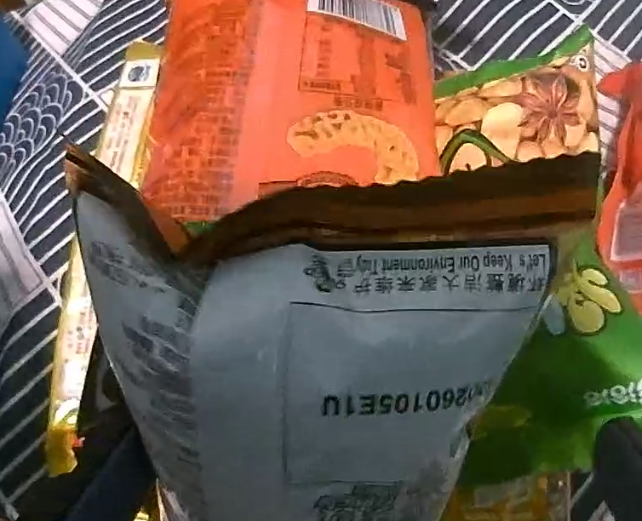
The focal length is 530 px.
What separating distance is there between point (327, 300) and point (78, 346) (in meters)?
0.134

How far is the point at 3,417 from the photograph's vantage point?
0.184 meters

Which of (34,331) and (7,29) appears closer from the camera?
(34,331)

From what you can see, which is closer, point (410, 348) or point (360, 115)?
point (410, 348)

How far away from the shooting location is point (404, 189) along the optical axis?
0.198ft

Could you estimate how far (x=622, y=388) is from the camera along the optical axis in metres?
0.108

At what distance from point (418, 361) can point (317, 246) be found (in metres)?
0.020

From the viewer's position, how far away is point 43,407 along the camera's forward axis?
0.601 ft

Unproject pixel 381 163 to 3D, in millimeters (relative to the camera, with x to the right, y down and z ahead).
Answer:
(15, -24, 128)

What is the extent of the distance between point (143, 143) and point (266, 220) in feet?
0.510

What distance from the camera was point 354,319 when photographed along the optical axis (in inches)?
2.53

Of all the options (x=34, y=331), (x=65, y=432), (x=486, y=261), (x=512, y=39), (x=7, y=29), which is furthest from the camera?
(x=7, y=29)

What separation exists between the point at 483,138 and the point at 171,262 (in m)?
0.096

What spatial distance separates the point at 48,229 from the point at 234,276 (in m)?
0.189

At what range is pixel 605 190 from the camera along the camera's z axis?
0.679ft

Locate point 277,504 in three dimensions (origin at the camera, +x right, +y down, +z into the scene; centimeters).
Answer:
(-0.8, 4.0, 8.0)

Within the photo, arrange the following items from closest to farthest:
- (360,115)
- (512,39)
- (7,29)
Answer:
(360,115)
(512,39)
(7,29)

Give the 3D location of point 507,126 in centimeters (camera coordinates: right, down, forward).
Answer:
(5.0, -3.7, 13.4)

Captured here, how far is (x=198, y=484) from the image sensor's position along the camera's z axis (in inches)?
3.19

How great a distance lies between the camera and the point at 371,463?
0.244 feet

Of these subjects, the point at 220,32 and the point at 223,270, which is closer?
the point at 223,270

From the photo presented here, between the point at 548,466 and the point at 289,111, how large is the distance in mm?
113

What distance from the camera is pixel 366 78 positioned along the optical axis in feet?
0.449
